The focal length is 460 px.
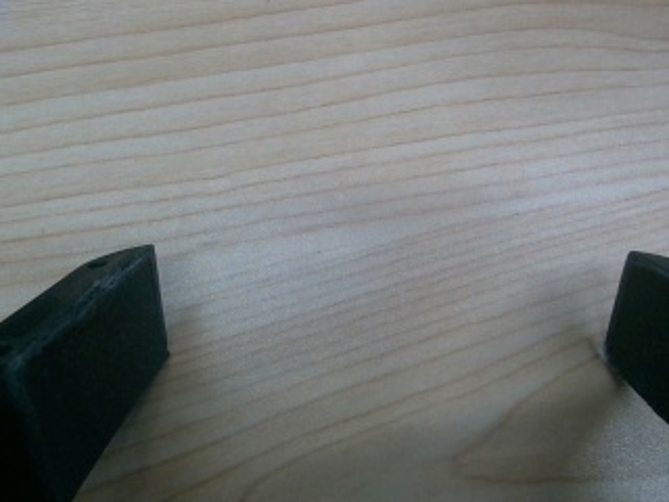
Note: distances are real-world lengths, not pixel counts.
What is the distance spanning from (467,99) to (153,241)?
0.09m

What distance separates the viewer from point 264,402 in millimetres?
94

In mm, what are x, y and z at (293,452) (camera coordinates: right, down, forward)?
(-8, 40, 90)

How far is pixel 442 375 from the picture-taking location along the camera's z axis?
3.77 inches

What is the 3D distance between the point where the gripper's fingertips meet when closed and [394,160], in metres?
0.03

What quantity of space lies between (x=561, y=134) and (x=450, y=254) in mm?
49

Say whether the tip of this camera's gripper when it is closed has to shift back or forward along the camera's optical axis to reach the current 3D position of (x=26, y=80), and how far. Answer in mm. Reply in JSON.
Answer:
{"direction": "forward", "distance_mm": 18}

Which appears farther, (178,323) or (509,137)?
(509,137)

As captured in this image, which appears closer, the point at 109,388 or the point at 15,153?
the point at 109,388

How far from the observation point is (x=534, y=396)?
0.09 metres

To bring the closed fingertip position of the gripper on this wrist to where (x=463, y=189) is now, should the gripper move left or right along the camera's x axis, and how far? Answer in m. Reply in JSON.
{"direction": "right", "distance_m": 0.021}

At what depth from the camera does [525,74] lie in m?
0.13

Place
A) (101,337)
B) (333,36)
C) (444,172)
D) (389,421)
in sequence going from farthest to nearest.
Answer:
(333,36) → (444,172) → (389,421) → (101,337)

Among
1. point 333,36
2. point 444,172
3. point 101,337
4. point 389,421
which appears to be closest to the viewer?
point 101,337

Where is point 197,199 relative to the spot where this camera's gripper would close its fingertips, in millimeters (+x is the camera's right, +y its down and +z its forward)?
(-46, -20, 2)

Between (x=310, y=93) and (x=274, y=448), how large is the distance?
0.09 meters

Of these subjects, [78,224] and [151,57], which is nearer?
[78,224]

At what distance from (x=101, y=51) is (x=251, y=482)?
12.7 centimetres

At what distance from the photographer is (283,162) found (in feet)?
0.39

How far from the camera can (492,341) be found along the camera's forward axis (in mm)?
99

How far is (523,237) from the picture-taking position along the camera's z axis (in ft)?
0.36

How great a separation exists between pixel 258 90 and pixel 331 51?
0.03 meters

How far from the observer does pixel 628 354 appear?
81 millimetres

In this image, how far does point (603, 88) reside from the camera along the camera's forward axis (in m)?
0.13

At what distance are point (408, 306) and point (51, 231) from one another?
0.09m

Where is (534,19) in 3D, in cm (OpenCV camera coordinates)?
(6.3, -7.2, 14.0)

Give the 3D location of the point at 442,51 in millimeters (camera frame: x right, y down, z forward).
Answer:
(32, -60, 135)
